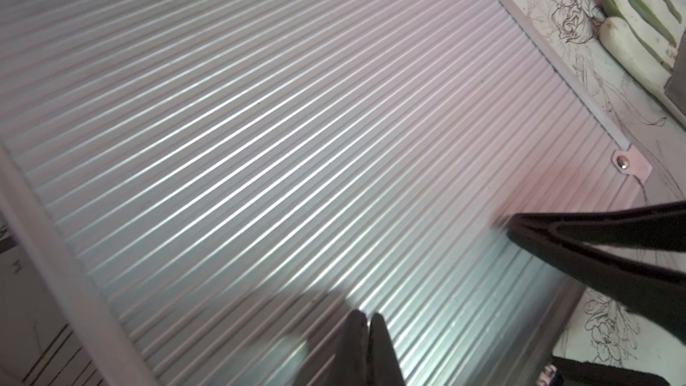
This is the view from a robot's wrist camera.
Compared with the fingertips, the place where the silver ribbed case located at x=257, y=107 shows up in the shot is higher.
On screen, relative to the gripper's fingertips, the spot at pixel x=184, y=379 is lower.
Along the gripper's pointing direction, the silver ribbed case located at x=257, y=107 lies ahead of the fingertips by 1.4in.
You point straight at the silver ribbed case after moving 1.4in left and 2.0in up.
